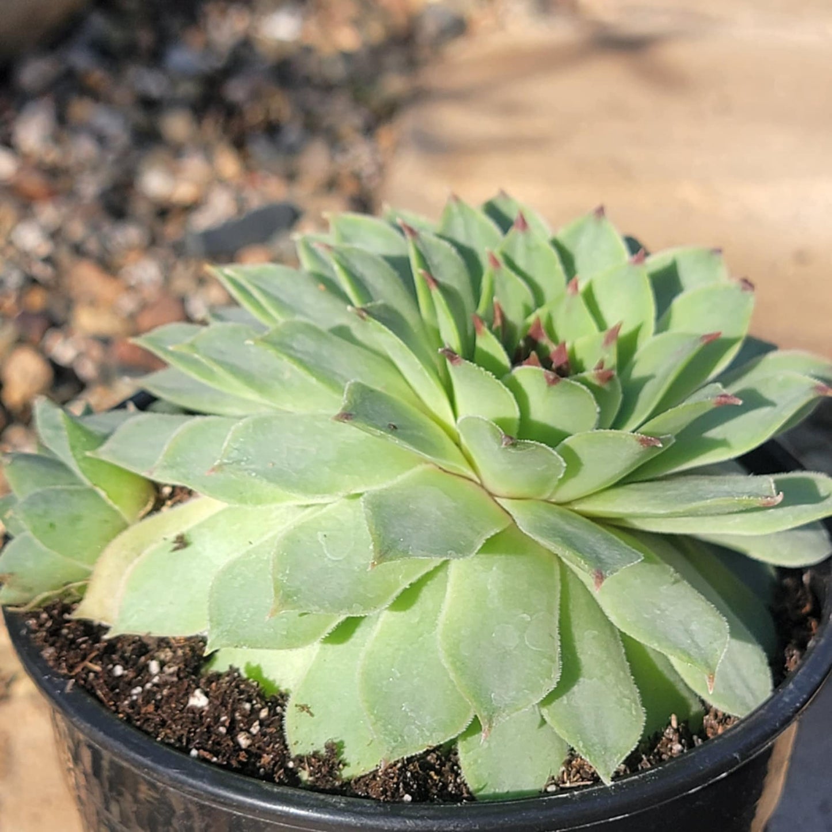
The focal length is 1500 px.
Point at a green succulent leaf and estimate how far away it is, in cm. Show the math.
Location: (592, 684)
Opposite edges: (568, 569), (609, 781)
Size in the image = √((609 - 568)² + (781 - 569)²) = 216 px
Actual size ≈ 3.7 cm
Depth = focal length · actual size / size in the image = 1500 · 3.7 / 216 = 25.7 cm
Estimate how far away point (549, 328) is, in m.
0.297
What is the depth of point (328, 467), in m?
0.268
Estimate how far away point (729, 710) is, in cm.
26.2
